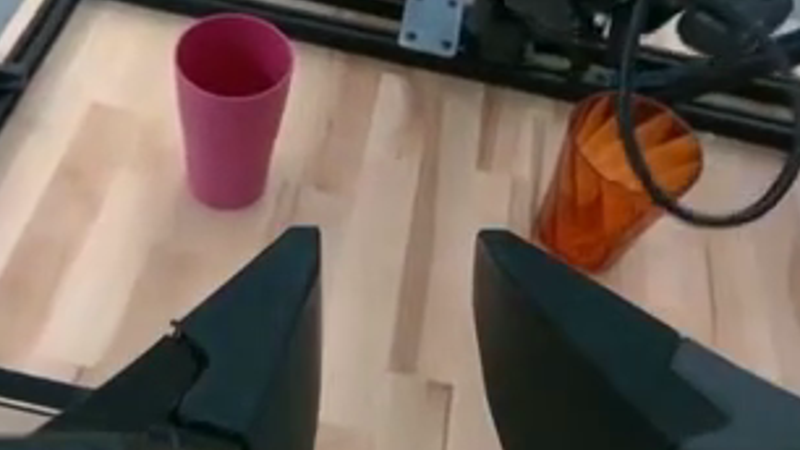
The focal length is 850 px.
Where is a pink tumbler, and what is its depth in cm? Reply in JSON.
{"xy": [231, 111], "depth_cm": 52.7}
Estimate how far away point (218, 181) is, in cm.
59.2
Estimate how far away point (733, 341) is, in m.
0.59
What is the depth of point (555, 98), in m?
0.73
